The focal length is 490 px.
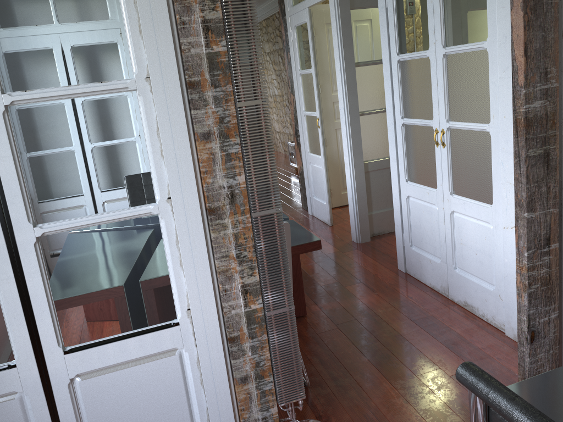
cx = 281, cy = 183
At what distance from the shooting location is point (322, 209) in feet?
17.1

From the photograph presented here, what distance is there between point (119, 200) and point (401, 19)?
7.67 feet

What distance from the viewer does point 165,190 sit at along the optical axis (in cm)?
170

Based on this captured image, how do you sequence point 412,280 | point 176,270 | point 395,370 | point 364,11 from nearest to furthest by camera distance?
point 176,270 → point 395,370 → point 412,280 → point 364,11

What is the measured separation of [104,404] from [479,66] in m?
2.37

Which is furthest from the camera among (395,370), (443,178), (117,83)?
(443,178)

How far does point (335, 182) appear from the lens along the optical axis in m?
5.67

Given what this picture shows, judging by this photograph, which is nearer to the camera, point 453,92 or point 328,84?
point 453,92

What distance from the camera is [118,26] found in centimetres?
158

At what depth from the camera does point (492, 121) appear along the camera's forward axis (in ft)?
8.37

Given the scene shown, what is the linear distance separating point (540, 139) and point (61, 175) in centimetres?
186

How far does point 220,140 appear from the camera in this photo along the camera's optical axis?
171 centimetres

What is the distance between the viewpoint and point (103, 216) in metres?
1.66

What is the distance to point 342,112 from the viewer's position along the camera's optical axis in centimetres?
427

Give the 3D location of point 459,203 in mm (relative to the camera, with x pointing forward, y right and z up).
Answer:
(2942, 1075, -120)

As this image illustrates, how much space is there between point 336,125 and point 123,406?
4.22 metres

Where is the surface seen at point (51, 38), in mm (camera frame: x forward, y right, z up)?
(1530, -723, 458)

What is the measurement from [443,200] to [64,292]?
2.29 m

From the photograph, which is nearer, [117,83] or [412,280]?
[117,83]

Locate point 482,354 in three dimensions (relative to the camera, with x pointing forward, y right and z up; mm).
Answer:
(2591, 1070, -910)

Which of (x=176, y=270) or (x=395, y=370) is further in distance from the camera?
(x=395, y=370)

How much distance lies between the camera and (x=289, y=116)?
962 cm

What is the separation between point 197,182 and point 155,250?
28 cm
